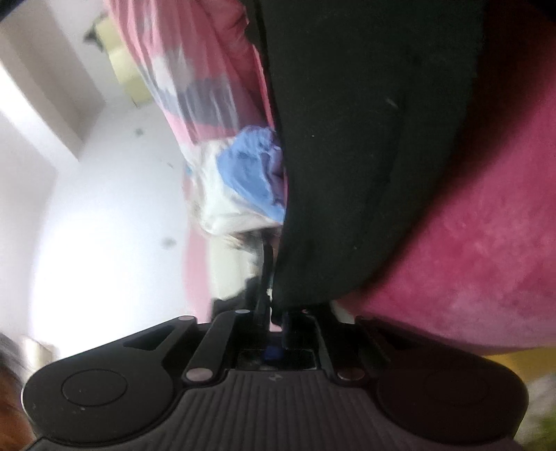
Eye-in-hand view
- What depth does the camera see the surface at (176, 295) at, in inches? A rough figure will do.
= 54
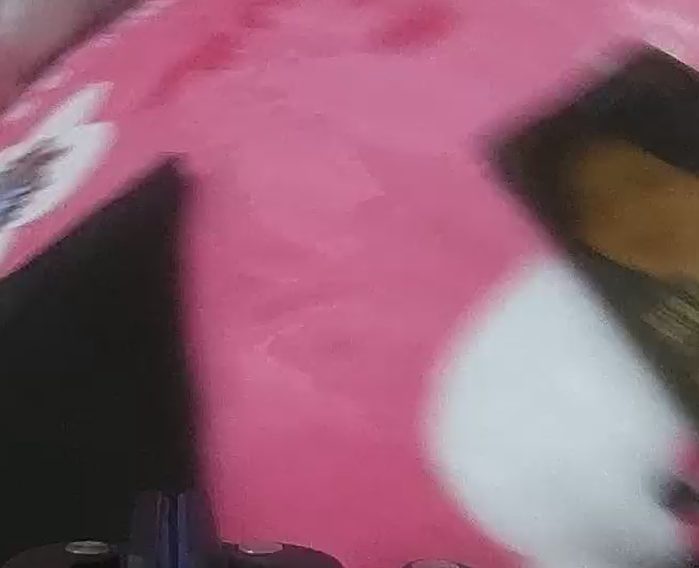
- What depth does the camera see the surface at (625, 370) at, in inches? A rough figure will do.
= 7
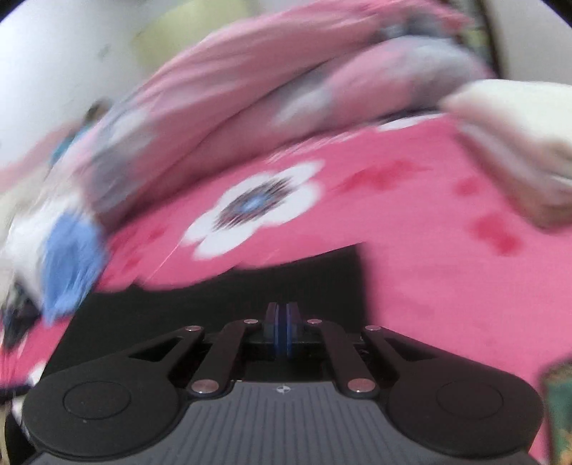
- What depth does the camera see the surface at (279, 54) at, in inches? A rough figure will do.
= 18
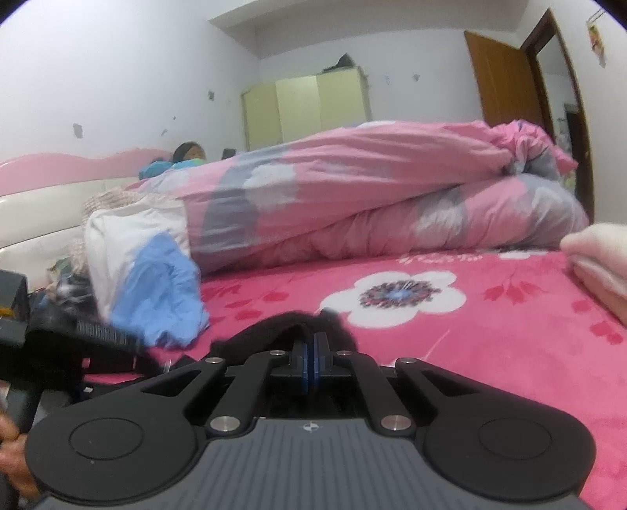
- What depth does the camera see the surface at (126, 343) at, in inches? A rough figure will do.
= 6
